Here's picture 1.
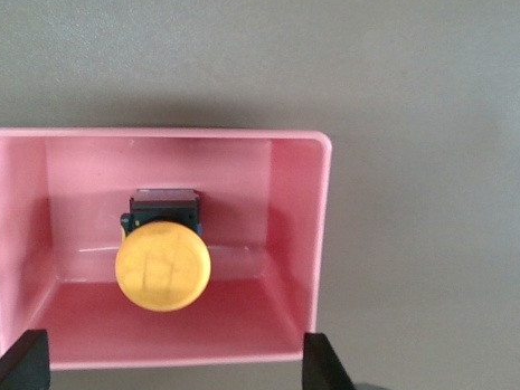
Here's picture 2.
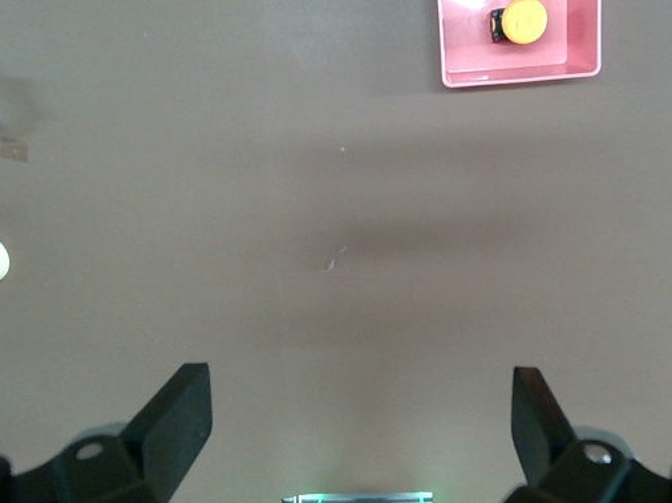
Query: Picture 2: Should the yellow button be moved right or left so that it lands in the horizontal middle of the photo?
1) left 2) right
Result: 1
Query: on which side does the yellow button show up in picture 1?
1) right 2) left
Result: 2
